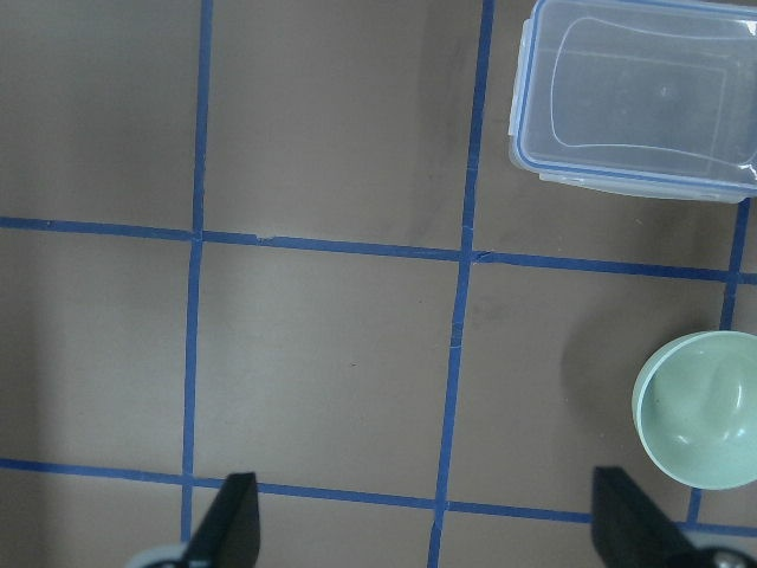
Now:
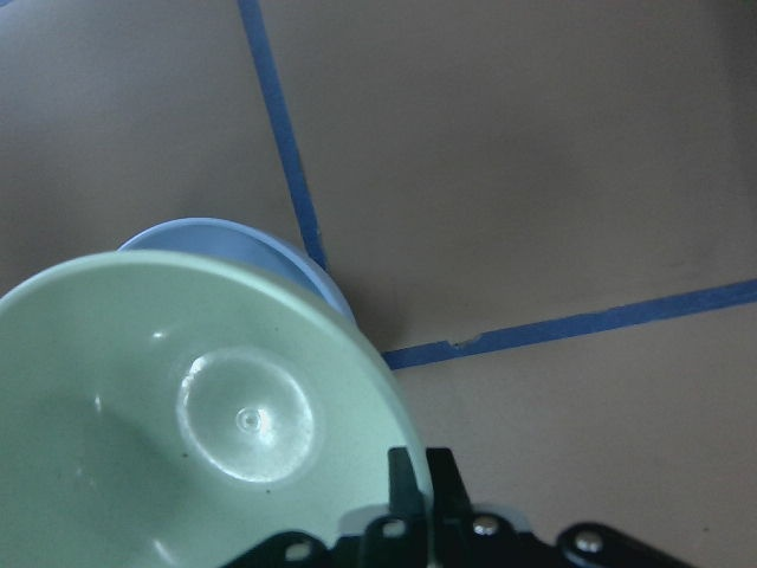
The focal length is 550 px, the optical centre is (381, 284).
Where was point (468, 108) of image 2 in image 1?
[300, 121]
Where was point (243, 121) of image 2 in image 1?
[181, 82]
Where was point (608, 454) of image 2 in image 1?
[318, 315]
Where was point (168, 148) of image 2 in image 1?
[132, 80]
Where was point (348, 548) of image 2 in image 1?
on the gripper
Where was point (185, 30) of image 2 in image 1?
[164, 22]
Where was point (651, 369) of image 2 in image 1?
[348, 276]
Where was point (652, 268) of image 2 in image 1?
[362, 227]
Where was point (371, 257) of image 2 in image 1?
[229, 179]
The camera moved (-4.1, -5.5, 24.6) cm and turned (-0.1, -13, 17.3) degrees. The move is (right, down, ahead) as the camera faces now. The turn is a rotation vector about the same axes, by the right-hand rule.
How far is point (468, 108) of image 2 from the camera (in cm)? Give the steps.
Same point in image 1: (300, 121)
Lens distortion: small
Corrected for the turn = (300, 121) rotated by (0.1, 13, -17.3) degrees = (379, 135)
Parallax in x = 379 - 468 = -89 px
Pixels from centre = 379 - 381 = -2 px
Depth = (focal length · move right - pixels from centre · move ahead) / parallax = (550 · (-4.1) - (-2) · 24.6) / (-89) = (-2255 - (-49.2)) / (-89) = -2205.8 / (-89) = 24.8 cm
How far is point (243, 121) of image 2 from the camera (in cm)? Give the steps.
Same point in image 1: (181, 82)
Lens distortion: small
Corrected for the turn = (181, 82) rotated by (0.1, 13, -17.3) degrees = (265, 140)
Parallax in x = 265 - 243 = 22 px
Pixels from centre = 265 - 381 = -116 px
Depth = (focal length · move right - pixels from centre · move ahead) / parallax = (550 · (-4.1) - (-116) · 24.6) / 22 = (-2255 - (-2853.6)) / 22 = 598.6 / 22 = 27.2 cm
